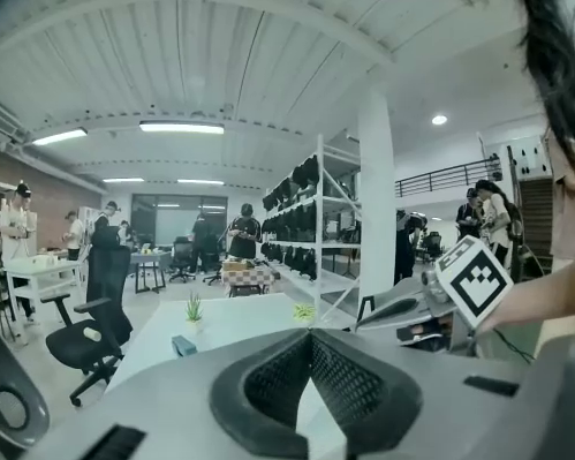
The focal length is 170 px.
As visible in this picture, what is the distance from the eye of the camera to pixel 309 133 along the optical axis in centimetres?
285.8

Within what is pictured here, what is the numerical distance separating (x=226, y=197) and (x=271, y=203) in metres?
3.27

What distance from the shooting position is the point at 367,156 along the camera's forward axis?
1.52 metres

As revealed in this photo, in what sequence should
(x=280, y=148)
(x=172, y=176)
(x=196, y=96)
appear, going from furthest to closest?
(x=172, y=176)
(x=280, y=148)
(x=196, y=96)

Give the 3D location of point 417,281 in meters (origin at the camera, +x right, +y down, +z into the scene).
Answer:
(0.961, 0.381, 1.045)

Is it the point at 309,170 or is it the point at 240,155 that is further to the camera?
the point at 240,155

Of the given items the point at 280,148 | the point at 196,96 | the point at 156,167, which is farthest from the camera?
the point at 156,167

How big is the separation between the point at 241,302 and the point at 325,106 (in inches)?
102.30

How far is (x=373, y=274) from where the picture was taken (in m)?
1.41

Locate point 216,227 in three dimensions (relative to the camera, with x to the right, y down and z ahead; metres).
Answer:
(-2.331, -0.088, 5.526)

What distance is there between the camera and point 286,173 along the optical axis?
4774 millimetres

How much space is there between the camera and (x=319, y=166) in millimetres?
1451

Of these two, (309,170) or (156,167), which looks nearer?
(309,170)

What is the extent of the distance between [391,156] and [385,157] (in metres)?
0.09

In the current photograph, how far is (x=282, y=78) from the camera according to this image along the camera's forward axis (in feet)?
5.61

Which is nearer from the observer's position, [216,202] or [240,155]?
[240,155]

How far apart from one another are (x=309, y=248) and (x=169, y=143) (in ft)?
11.71

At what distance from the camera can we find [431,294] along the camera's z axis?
0.16 meters

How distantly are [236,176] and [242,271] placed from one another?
364.1 centimetres

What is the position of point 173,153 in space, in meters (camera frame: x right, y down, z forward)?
(-2.619, -1.743, 3.503)

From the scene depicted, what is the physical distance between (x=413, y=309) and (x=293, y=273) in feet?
6.59

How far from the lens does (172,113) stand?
2193 mm

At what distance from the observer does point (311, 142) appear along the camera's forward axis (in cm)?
299.8
